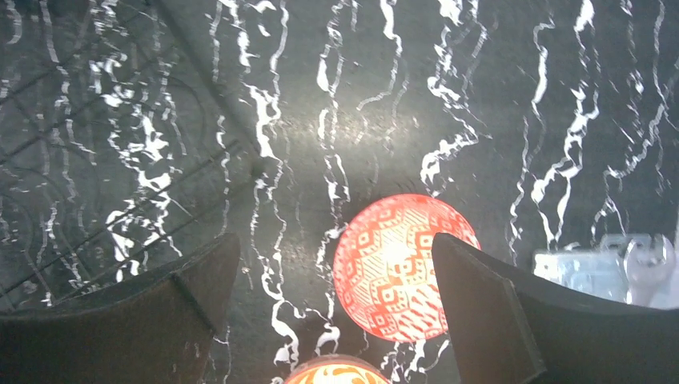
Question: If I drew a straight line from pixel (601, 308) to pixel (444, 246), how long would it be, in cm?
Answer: ~6.8 centimeters

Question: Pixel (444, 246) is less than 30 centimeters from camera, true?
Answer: Yes.

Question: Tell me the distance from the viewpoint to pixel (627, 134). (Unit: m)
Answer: 0.322 meters from the camera.

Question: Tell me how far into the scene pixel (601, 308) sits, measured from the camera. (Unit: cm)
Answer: Looks like 6.4 centimeters.

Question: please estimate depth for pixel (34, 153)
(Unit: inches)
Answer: The depth is 11.9 inches.

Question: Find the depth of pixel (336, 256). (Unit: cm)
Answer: It's roughly 26.7 centimeters from the lens.

